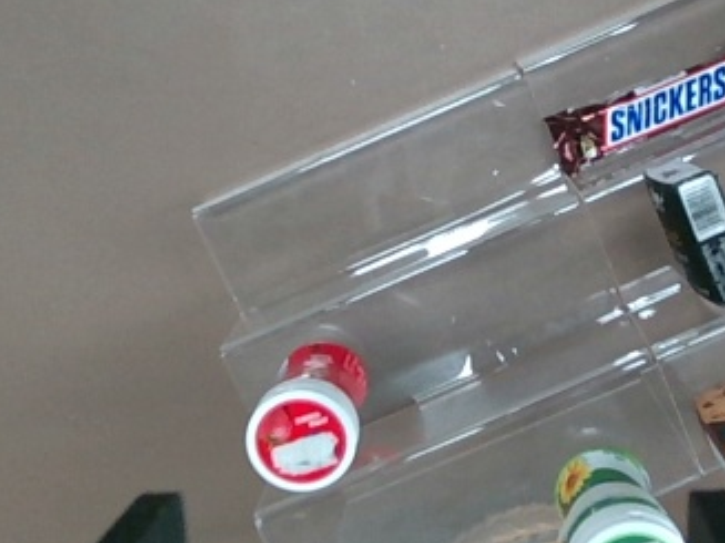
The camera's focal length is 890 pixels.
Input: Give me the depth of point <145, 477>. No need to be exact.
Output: The depth is 64 cm.
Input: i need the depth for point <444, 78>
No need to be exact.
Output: Roughly 56 cm.
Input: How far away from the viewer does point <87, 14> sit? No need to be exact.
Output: About 58 cm.
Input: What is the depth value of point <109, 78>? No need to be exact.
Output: Maybe 59 cm.
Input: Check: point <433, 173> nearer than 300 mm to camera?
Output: No.
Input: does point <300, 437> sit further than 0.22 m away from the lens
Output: Yes.
